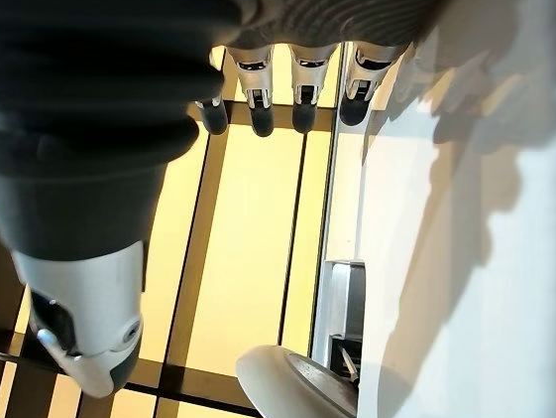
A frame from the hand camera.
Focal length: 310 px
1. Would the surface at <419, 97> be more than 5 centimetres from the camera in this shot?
yes
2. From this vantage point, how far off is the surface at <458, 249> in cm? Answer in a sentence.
I'd estimate 6.5 centimetres.
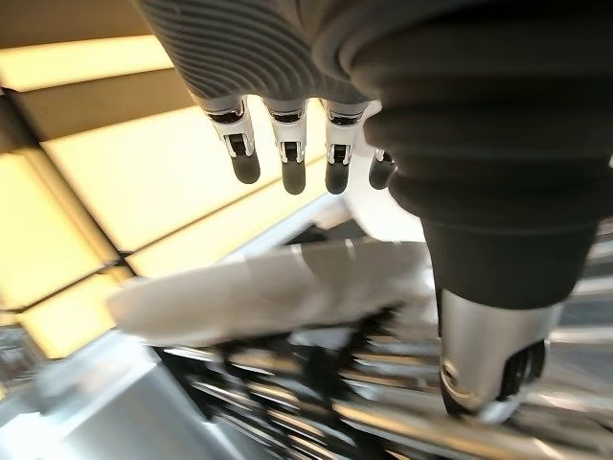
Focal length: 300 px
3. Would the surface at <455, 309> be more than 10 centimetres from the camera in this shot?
no
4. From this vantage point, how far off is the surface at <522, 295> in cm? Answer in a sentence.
I'd estimate 6.4 centimetres.
